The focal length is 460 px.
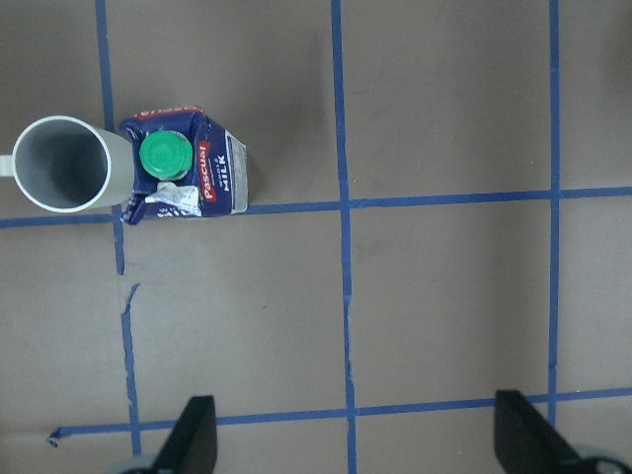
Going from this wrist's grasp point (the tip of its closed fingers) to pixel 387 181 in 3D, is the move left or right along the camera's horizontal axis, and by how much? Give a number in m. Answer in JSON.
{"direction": "right", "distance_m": 0.065}

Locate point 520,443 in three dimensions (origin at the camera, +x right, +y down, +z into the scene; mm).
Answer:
(56, 57, 126)

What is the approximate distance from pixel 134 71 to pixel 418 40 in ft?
0.995

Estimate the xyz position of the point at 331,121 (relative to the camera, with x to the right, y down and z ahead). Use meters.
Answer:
(0.014, -0.125, 0.499)

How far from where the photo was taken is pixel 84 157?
48.7cm

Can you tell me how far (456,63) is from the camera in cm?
50.0

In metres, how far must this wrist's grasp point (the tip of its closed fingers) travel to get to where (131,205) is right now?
0.213

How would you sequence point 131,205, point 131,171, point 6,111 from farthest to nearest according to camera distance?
1. point 6,111
2. point 131,171
3. point 131,205

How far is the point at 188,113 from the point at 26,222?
293 millimetres

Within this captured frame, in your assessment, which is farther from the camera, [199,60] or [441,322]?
[441,322]

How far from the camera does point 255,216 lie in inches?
19.89

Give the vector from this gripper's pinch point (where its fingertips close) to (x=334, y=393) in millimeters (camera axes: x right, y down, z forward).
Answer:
(7, 123, 371)

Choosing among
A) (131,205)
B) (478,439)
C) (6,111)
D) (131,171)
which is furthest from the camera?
(478,439)

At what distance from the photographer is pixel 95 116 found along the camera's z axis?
486 mm

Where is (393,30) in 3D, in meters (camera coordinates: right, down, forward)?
(0.081, -0.222, 0.492)

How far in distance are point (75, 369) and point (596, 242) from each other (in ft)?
2.002

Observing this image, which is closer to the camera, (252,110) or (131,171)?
(131,171)

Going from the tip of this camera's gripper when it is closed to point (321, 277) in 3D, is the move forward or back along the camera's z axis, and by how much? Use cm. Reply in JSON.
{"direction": "forward", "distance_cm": 35.6}

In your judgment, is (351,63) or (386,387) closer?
(351,63)

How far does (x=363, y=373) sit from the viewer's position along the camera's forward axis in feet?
1.740

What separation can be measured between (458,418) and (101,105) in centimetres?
53.4

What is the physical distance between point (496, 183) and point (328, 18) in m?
0.257

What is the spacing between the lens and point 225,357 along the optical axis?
52.0 cm

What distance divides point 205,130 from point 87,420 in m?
0.388

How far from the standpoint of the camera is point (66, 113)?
19.06 inches

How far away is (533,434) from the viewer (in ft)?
0.389

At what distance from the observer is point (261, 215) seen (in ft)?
1.658
